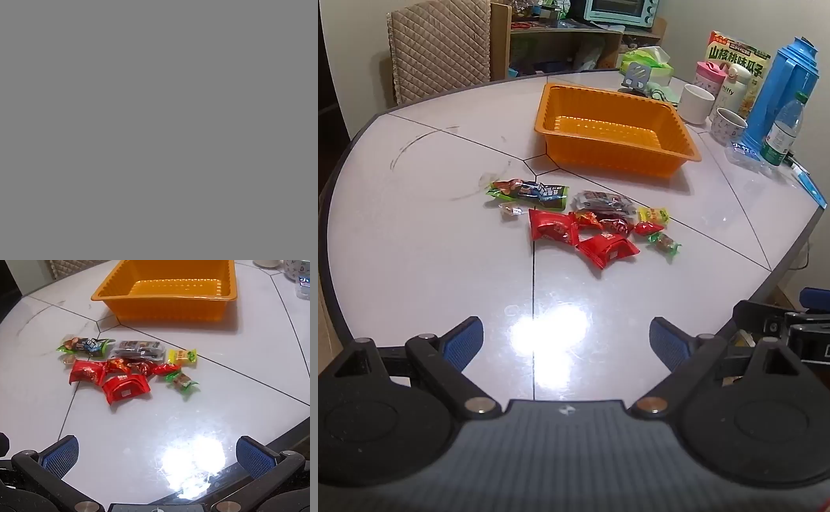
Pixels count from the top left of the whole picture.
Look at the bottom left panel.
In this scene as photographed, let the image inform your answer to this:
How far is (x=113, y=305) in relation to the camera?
0.459 meters

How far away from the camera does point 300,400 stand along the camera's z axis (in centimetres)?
31.1

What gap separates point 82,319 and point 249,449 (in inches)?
19.58

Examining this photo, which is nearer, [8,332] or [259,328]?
[259,328]

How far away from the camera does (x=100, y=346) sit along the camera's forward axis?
41.9 centimetres

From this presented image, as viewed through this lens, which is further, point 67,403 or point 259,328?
point 259,328

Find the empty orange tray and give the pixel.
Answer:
(168, 292)

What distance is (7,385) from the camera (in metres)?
0.439

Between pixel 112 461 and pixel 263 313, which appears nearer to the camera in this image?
pixel 112 461

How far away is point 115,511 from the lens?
5.7 centimetres

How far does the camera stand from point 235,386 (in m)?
0.347

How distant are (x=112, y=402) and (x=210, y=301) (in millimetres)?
239

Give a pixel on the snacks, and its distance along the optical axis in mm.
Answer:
(126, 368), 386 mm

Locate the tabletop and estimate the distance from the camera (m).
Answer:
[222,389], 0.348 m

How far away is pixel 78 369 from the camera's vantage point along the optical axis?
14.79 inches

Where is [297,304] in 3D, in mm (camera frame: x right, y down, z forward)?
(311, -176, 439)

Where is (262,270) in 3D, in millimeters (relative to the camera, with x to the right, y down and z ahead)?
(285, -307, 543)

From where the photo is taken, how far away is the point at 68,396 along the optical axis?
390 millimetres

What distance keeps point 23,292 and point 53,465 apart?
5.610ft

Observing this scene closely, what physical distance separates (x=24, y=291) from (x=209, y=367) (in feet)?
5.116
